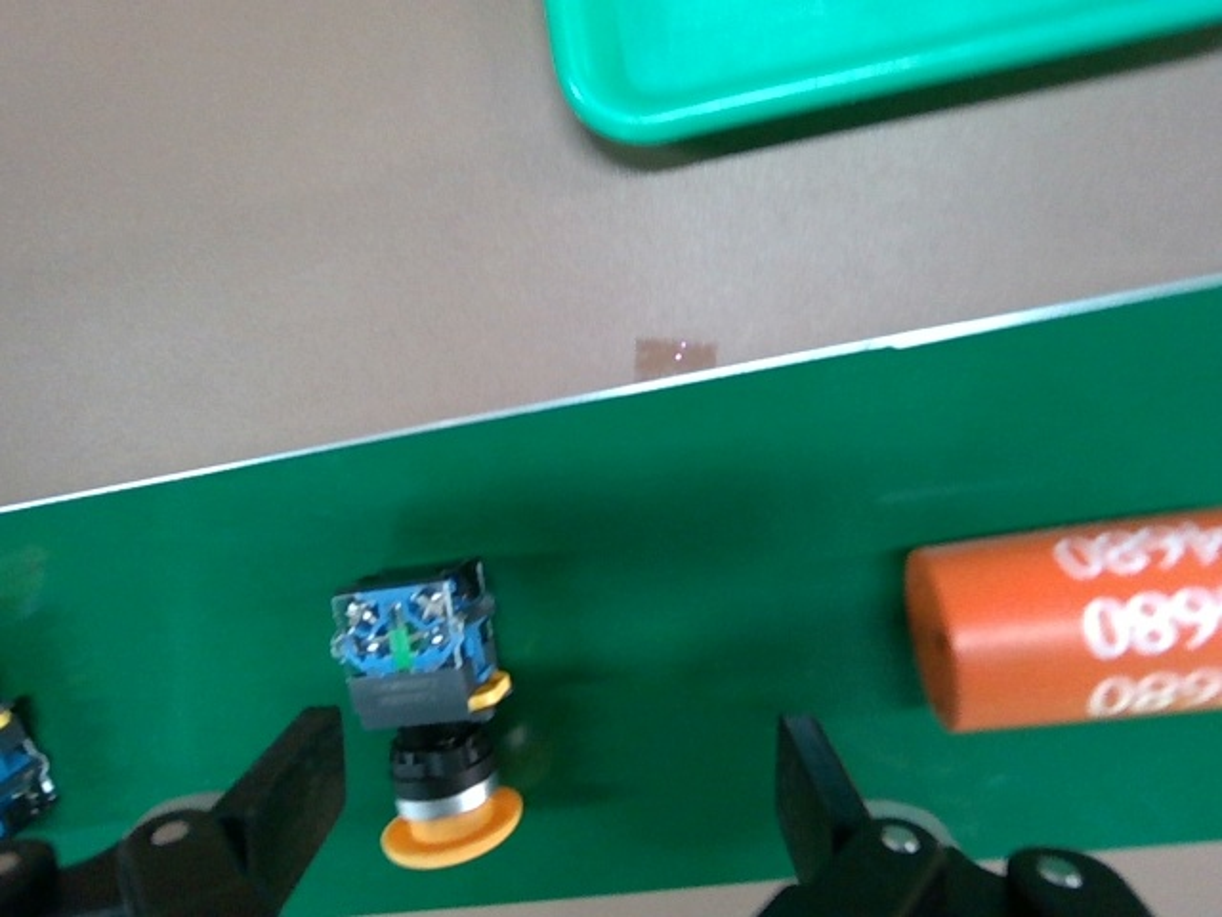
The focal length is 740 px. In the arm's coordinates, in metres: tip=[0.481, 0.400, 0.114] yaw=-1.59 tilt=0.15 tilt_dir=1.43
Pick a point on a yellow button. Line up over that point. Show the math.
Yellow button: pixel (422, 719)
Going straight down, the gripper lands at: (601, 652)
Gap right in the image ≈ -0.041 m
Gap up in the image ≈ -0.008 m
Image right, in the arm's axes = (cos(yaw), sin(yaw)) = (cos(-1.59), sin(-1.59)) = (-0.019, -1.000)
Image up, in the arm's axes = (-sin(yaw), cos(yaw)) = (1.000, -0.019)
Move = gap right · image right + gap up · image up = -0.041 · (-0.019, -1.000) + (-0.008) · (1.000, -0.019) = (-0.007, 0.041) m
Target = tip + move = (0.481, 0.400) + (-0.007, 0.041) = (0.474, 0.441) m
Length of the move = √((-0.007)² + 0.041²) = 0.042 m
Lined up before the move (within 0.02 m)? 0.042 ≥ 0.02, so no
